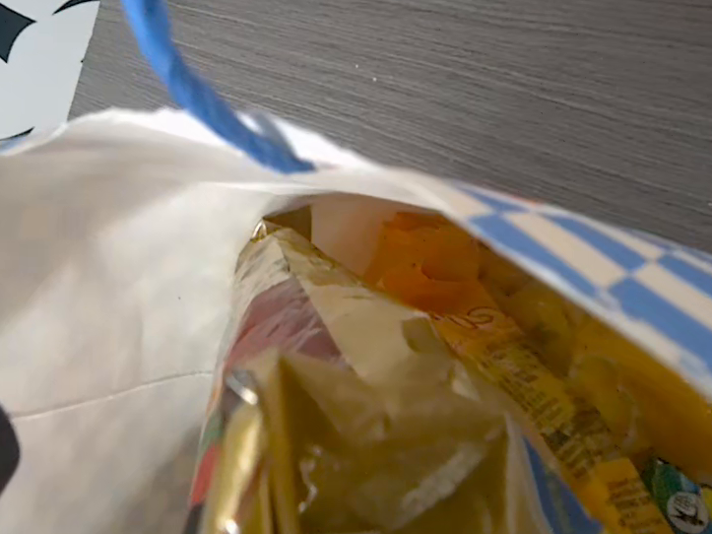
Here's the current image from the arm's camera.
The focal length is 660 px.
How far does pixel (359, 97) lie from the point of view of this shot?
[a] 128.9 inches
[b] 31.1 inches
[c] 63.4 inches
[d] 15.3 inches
[d]
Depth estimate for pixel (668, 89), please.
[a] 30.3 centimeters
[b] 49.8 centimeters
[a]
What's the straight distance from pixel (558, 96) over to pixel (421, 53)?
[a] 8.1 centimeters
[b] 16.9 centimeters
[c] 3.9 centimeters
[a]
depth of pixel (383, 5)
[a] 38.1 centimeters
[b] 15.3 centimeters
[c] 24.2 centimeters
[a]
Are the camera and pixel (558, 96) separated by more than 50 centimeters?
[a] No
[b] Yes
[a]
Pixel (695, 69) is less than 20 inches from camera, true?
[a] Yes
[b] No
[a]
